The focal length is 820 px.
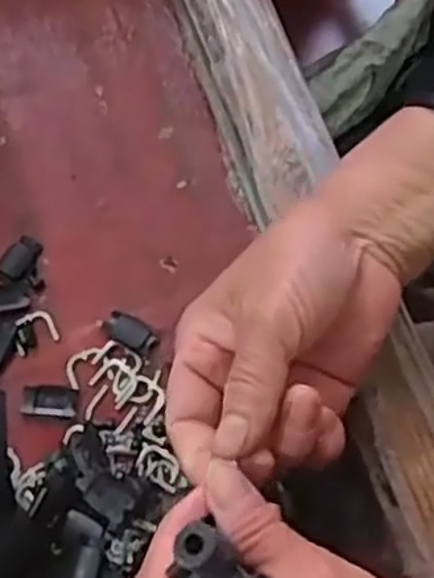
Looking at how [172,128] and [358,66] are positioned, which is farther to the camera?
[358,66]

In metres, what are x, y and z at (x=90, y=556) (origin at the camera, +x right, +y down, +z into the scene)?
(-0.050, 0.103, 0.335)

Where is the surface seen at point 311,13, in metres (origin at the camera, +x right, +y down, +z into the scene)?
(0.152, -0.442, 1.285)

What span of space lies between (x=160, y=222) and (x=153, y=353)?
6.4cm

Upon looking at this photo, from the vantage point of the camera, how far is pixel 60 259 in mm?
390

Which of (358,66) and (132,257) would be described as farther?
(358,66)

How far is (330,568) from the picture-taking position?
26.2 centimetres

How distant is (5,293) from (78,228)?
0.045m

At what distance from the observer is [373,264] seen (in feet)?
1.013

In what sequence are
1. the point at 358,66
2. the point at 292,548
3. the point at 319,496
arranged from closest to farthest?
1. the point at 292,548
2. the point at 319,496
3. the point at 358,66

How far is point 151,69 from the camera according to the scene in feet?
1.386

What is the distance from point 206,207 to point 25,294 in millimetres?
95

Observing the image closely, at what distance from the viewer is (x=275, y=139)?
0.392 metres

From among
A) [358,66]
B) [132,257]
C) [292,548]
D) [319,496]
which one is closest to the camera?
[292,548]

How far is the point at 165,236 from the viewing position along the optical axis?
0.394 m

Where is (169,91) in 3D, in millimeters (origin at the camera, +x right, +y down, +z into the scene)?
(-25, -102, 418)

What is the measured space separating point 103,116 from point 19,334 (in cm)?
12.0

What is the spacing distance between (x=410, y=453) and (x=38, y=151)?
22.5 centimetres

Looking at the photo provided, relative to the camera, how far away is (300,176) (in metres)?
0.387

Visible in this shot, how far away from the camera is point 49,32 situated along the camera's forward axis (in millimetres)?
427

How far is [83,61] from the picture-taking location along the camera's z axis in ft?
1.388

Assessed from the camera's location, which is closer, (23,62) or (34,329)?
(34,329)

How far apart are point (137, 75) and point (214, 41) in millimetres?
45
